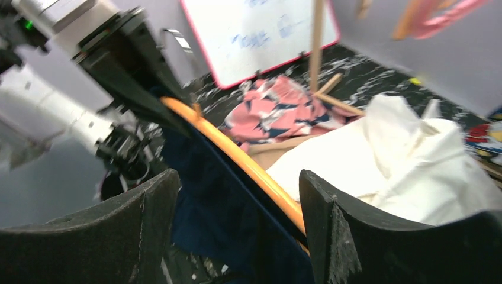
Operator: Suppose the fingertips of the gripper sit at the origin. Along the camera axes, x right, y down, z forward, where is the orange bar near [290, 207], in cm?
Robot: [3.5, 2.6, 2.9]
